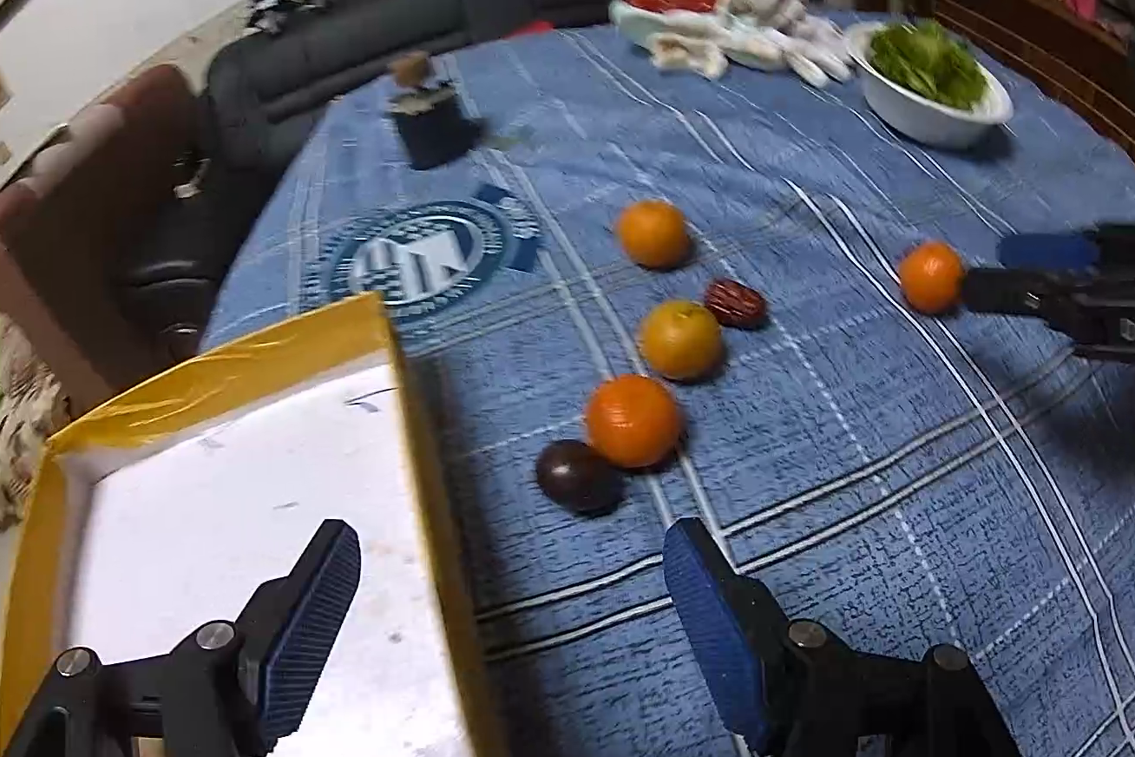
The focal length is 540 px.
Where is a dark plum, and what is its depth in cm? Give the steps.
Pixel: (577, 476)
Edge pixels: (558, 506), (599, 454)
Size in the image = √((599 − 558)² + (506 − 454)²) = 66 px
Physical size ≈ 2.3 cm
Distance from the camera = focal length × physical size ÷ size in the image = 540 × 2.3 ÷ 66 = 18.8 cm
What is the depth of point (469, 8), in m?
1.150
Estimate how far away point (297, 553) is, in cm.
20.2
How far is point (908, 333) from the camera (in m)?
0.202
